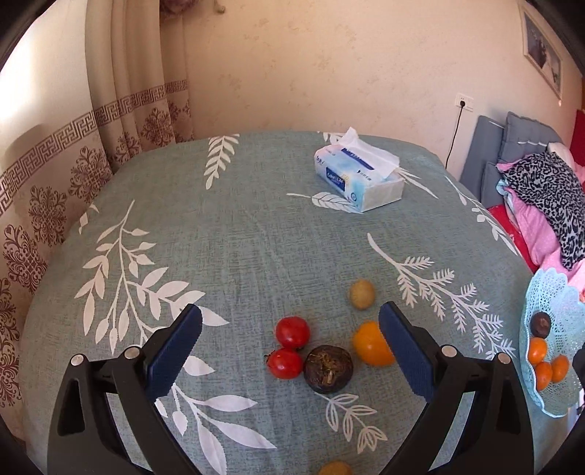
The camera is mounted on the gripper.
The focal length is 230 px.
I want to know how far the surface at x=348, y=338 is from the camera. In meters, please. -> 0.186 meters
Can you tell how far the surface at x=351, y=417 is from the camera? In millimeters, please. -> 135 millimeters
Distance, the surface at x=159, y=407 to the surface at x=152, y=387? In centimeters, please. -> 13.5 centimeters
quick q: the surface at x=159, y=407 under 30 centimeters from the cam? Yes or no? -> yes
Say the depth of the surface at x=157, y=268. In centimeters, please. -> 22.8 centimeters
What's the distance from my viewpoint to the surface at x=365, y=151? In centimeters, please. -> 31.2 centimeters
